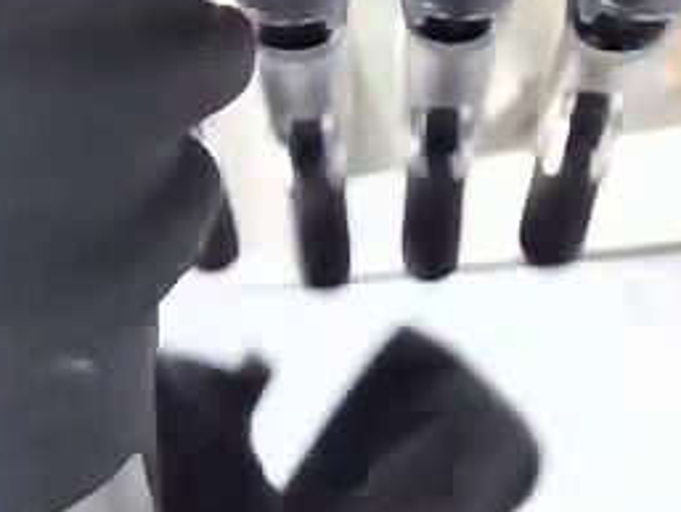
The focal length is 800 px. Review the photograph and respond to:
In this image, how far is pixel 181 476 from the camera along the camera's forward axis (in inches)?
4.46

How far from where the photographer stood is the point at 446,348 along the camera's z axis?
0.576 feet

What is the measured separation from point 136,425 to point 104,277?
0.023 metres

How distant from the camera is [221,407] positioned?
0.386ft

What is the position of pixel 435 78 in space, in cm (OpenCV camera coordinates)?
(1.4, -2.5, 11.5)

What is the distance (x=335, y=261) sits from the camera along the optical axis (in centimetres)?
15.0

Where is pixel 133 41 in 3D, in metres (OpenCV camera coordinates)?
(-0.012, -0.013, 0.052)

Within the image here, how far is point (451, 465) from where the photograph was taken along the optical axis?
0.455 ft

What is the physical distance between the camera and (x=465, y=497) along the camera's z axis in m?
0.137

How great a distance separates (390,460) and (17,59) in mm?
102

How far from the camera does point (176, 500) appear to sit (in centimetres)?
11.2

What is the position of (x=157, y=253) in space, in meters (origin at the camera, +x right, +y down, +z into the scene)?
(-0.014, 0.000, 0.065)

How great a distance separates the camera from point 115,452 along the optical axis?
0.080m

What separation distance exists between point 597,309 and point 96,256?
637 millimetres

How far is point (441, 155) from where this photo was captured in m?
0.133
